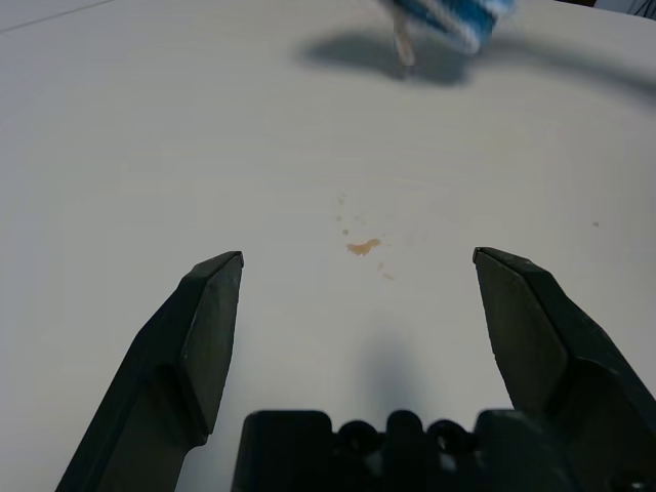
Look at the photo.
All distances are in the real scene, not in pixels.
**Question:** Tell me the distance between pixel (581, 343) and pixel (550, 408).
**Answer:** 15 millimetres.

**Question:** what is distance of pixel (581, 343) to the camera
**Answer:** 78 millimetres.

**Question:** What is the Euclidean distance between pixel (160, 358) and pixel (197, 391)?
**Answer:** 11 millimetres.

